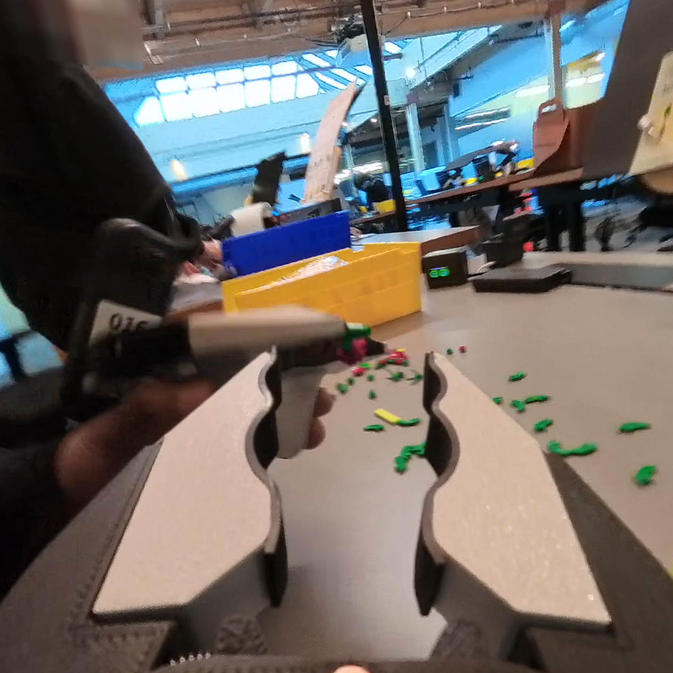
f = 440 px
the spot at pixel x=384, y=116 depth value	1.769 meters
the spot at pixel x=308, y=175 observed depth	1.702 meters
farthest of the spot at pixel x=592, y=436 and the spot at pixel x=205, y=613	The spot at pixel x=592, y=436
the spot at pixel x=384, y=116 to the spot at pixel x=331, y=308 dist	1.382 meters
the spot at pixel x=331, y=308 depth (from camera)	0.640 meters
